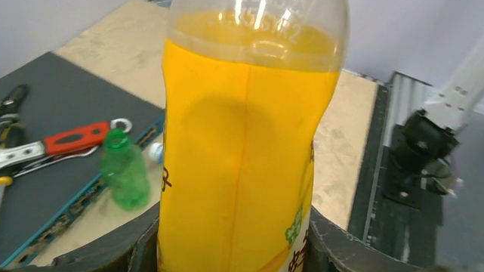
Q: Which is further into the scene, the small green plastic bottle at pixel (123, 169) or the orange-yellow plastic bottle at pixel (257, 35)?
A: the small green plastic bottle
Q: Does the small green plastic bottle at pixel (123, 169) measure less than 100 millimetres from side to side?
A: yes
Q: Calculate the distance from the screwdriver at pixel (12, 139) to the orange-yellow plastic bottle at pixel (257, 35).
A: roughly 552 millimetres
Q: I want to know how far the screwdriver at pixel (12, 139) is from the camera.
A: roughly 483 millimetres
